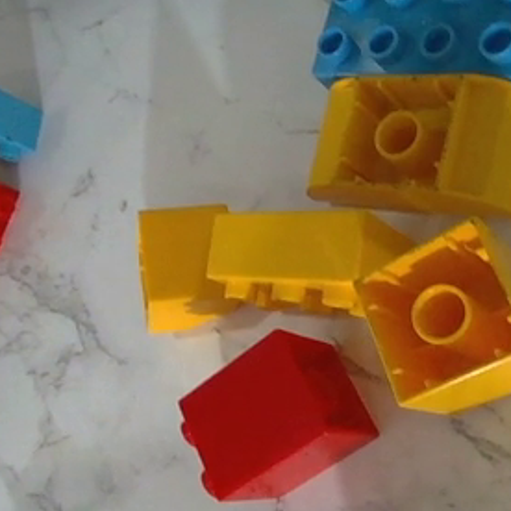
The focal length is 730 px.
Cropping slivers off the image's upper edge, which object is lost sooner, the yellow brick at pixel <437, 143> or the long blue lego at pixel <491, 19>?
The long blue lego.
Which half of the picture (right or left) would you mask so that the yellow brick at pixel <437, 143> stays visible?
Left.
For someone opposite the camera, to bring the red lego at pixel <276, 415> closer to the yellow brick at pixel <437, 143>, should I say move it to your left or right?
Left.
